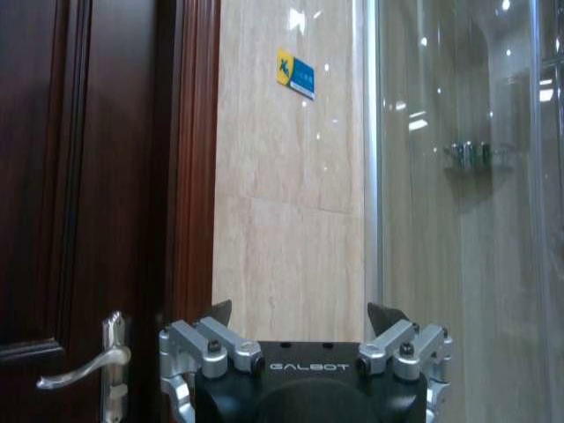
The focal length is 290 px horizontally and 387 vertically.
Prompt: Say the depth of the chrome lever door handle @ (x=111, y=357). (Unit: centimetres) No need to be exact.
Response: 45

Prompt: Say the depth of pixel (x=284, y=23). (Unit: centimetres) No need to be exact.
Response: 68

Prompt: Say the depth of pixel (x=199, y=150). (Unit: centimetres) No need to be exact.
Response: 50

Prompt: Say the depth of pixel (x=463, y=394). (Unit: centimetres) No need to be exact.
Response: 65

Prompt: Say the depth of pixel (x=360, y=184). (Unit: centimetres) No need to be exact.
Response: 83

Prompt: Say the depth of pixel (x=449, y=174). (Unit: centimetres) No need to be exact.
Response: 71

